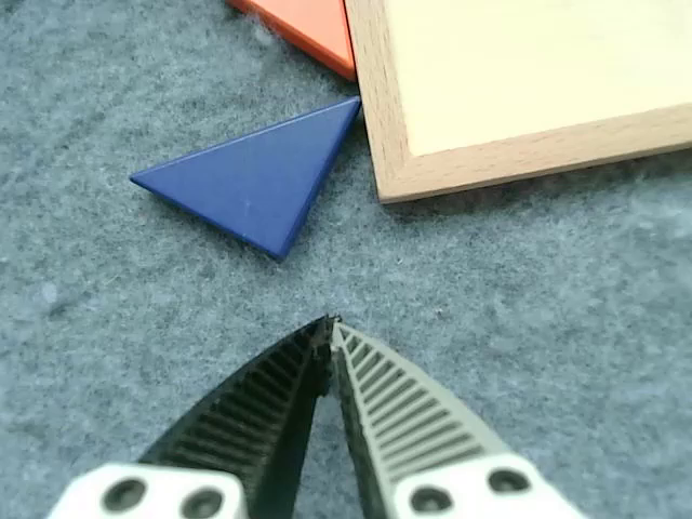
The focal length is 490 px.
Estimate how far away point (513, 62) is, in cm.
13.1
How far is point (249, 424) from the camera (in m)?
0.09
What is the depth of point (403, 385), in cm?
9.8
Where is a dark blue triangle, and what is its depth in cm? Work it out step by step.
Location: (253, 184)
Opposite edges: (244, 136), (285, 255)
Size in the image = sqrt((285 - 244)^2 + (255 - 136)^2) = 126 px
Physical size: about 3.3 cm
Depth = focal length * physical size / size in the image = 490 * 3.3 / 126 = 12.8 cm
